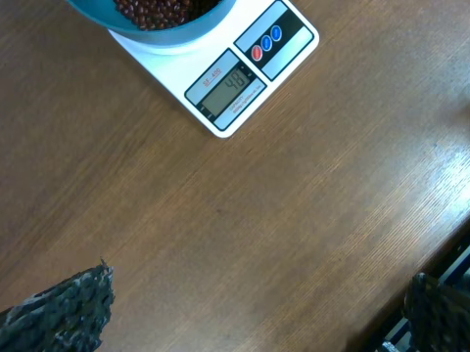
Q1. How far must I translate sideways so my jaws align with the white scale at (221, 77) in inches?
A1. 1.7 inches left

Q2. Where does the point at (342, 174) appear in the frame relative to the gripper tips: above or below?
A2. Above

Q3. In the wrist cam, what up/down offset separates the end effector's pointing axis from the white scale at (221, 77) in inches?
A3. 0.8 inches up

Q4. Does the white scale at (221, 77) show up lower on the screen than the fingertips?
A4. No

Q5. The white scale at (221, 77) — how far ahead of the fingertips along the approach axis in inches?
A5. About 10.5 inches

